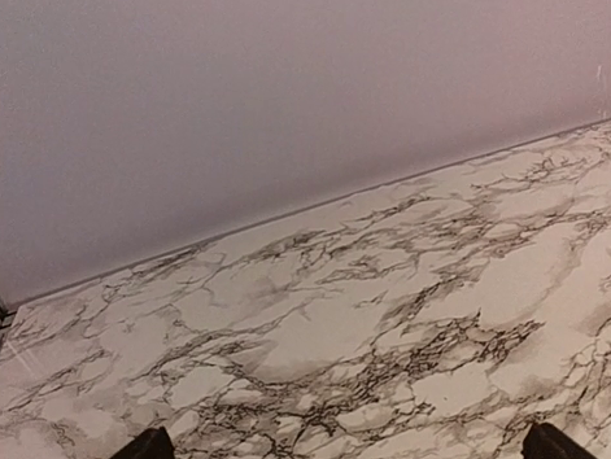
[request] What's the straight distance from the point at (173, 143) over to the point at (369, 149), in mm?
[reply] About 268 mm.
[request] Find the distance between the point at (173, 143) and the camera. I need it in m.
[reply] Somewhere near 0.541 m.
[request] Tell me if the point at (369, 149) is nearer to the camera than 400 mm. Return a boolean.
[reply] false
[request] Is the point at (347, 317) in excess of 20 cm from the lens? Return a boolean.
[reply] true
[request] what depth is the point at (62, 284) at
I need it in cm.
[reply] Around 57.1 cm.
